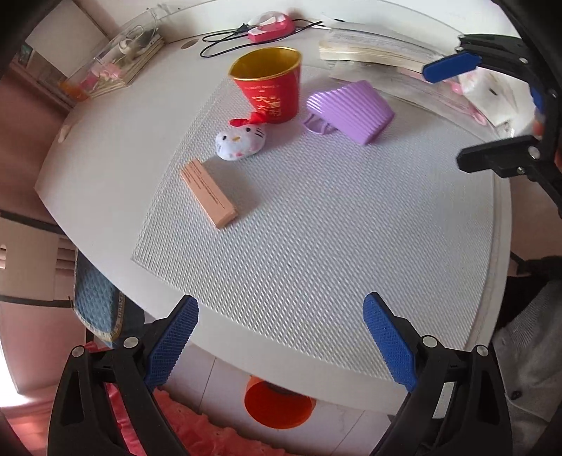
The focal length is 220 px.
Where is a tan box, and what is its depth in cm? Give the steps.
Location: (209, 193)
Edges: (197, 201), (218, 186)
Size in pixels = √((218 - 197)² + (201 - 186)²) = 26 px
Physical size ≈ 2.5 cm
Distance = focal length × physical size / size in pixels = 220 × 2.5 / 26 = 21.2 cm
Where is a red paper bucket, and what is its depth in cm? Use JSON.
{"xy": [270, 88], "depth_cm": 16.8}
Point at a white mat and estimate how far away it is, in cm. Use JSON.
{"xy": [316, 228], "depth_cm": 19.3}
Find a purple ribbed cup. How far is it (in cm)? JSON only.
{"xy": [351, 111], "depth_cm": 16.2}
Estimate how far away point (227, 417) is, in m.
0.746
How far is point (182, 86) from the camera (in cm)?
28.0
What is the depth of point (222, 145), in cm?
19.8
